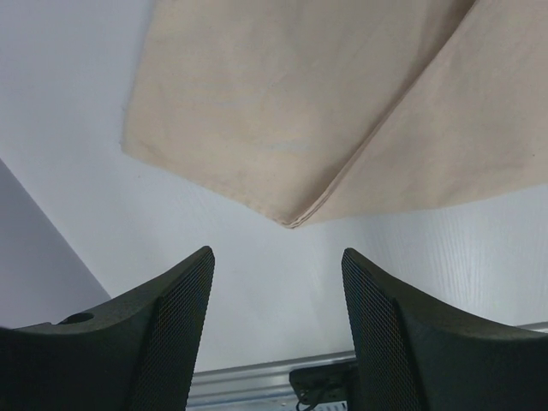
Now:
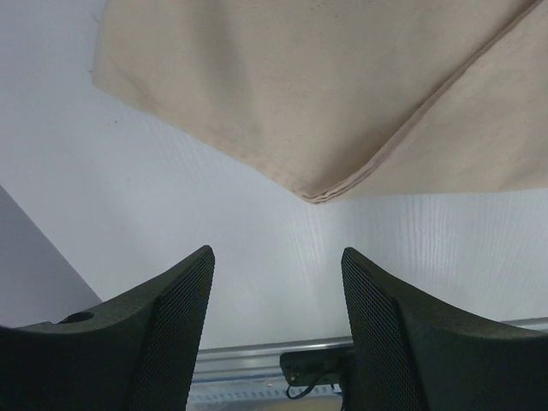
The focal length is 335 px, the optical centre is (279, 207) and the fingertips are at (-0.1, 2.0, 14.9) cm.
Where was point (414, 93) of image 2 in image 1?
[354, 138]
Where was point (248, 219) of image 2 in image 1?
[244, 245]
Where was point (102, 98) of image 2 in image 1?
[128, 160]
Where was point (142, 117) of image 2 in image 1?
[158, 173]
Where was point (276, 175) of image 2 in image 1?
[259, 208]
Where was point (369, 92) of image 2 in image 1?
[320, 140]
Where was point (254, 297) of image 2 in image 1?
[260, 315]
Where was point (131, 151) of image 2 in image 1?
[150, 198]
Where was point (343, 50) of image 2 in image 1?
[297, 113]
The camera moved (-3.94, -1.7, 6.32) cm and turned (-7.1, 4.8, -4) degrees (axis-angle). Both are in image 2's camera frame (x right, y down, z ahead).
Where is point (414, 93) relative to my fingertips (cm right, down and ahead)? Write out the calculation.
Match in image 1: (354, 138)
Lens distortion: small
Corrected for the turn = (354, 138) rotated by (7.1, -4.8, 4) degrees = (333, 99)
Parallax in x = 333 - 414 = -81 px
Pixels from centre = 333 - 279 = 54 px
Depth = (focal length * move right - pixels from centre * move ahead) / parallax = (335 * (-3.94) - 54 * 6.32) / (-81) = (-1319.9 - 341.28) / (-81) = -1661.18 / (-81) = 20.5 cm
Right of the camera = (x - centre x) * depth / focal length = (414 - 279) * 20.5 / 335 = 8.3 cm
Down from the camera = (y - centre y) * depth / focal length = (93 - 207) * 20.5 / 335 = -7.0 cm
Offset = (right, down, depth) - fingertips = (8.3, -7.0, 20.5) - (-0.1, 2.0, 14.9) = (8.4, -9.0, 5.6) cm
Between the fingers? no
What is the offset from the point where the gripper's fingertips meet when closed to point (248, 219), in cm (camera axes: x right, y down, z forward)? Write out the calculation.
Match in image 1: (244, 245)
Lens distortion: small
Corrected for the turn = (244, 245) rotated by (7.1, -4.8, 4) degrees = (214, 200)
Parallax in x = 214 - 248 = -34 px
Pixels from centre = 214 - 279 = -65 px
Depth = (focal length * move right - pixels from centre * move ahead) / parallax = (335 * (-3.94) - (-65) * 6.32) / (-34) = (-1319.9 - (-410.8)) / (-34) = -909.1 / (-34) = 26.7 cm
Right of the camera = (x - centre x) * depth / focal length = (248 - 279) * 26.7 / 335 = -2.5 cm
Down from the camera = (y - centre y) * depth / focal length = (219 - 207) * 26.7 / 335 = 1.0 cm
Offset = (right, down, depth) - fingertips = (-2.5, 1.0, 26.7) - (-0.1, 2.0, 14.9) = (-2.4, -1.0, 11.8) cm
Between the fingers? no
